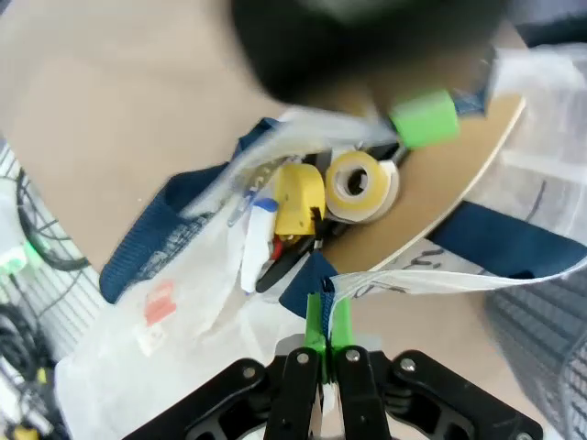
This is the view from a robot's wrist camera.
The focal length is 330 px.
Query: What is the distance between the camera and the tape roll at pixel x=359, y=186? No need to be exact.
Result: About 28 centimeters
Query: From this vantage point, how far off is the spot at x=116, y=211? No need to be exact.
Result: About 35 centimeters
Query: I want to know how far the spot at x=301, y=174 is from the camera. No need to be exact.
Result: About 27 centimeters
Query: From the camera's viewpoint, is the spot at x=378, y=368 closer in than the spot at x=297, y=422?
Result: No
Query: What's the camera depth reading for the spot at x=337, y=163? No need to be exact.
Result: About 28 centimeters
